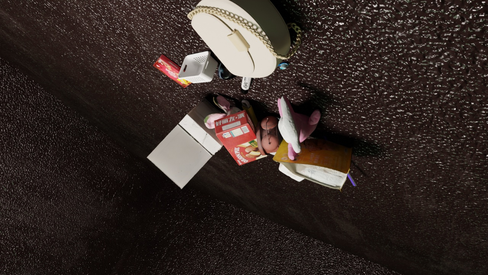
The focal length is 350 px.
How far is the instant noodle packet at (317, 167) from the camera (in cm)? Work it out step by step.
Endpoints: (278, 147), (349, 171)
Real size ≈ 22.9 cm
Size in the image = √((349 - 278)² + (171 - 147)²) = 75 px
Depth = focal length × real size / size in the image = 350 × 22.9 / 75 = 106.9 cm
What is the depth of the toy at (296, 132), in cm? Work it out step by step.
Endpoints: (288, 100), (288, 157)
Real size ≈ 16.4 cm
Size in the image = 157 - 100 = 57 px
Depth = focal length × real size / size in the image = 350 × 16.4 / 57 = 100.7 cm
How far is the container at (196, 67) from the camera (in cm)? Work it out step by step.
Endpoints: (180, 67), (217, 67)
Real size ≈ 10.9 cm
Size in the image = 217 - 180 = 37 px
Depth = focal length × real size / size in the image = 350 × 10.9 / 37 = 103.1 cm
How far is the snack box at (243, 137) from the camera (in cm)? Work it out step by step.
Endpoints: (228, 115), (248, 162)
Real size ≈ 17.6 cm
Size in the image = √((248 - 228)² + (162 - 115)²) = 51 px
Depth = focal length × real size / size in the image = 350 × 17.6 / 51 = 120.8 cm
